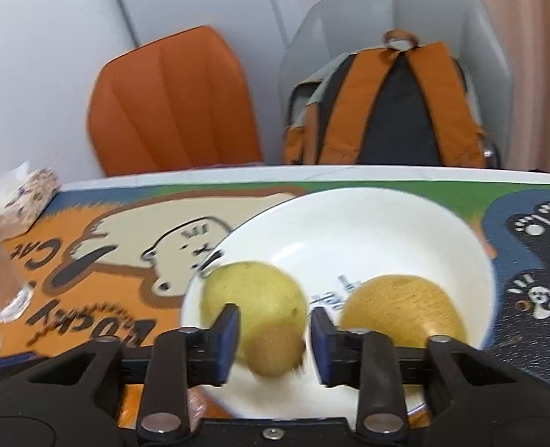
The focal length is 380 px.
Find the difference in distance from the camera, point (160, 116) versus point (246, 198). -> approximately 23.3 inches
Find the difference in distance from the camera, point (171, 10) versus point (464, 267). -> approximately 28.7 inches
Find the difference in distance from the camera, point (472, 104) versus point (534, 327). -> approximately 13.1 inches
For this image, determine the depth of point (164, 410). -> approximately 2.4 inches
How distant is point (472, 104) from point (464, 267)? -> approximately 17.0 inches
